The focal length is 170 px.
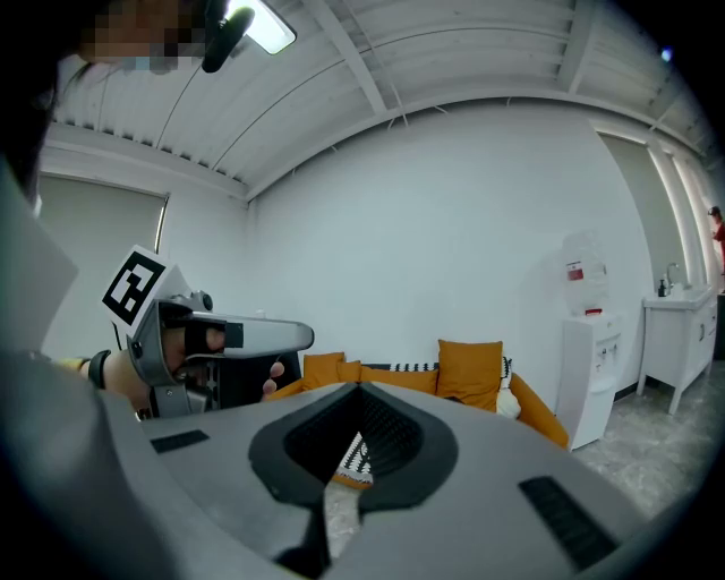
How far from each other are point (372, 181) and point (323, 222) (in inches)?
21.79

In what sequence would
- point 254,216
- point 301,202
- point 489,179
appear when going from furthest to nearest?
point 254,216 > point 301,202 > point 489,179

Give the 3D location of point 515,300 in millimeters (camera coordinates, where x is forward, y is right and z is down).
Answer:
(849, 940, 47)

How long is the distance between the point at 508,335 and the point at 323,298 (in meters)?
1.378

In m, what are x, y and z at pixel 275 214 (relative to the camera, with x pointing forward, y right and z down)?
(1.751, -1.020, -0.911)

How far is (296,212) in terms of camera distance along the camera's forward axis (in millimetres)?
1611

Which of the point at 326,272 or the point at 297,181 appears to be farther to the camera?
the point at 297,181

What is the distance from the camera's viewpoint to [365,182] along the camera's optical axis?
4.271 feet

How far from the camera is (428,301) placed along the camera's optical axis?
1085mm

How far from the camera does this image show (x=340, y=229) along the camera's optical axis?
4.525 feet

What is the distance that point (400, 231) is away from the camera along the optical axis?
46.29 inches

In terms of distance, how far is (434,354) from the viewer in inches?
41.50

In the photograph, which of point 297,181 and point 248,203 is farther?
point 248,203

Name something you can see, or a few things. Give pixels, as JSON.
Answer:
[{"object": "sofa", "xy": [532, 411]}]

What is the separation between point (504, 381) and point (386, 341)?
0.793 metres

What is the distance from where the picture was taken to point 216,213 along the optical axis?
1.525 meters

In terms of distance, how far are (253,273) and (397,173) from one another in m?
1.899

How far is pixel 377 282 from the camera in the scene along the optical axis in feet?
4.037
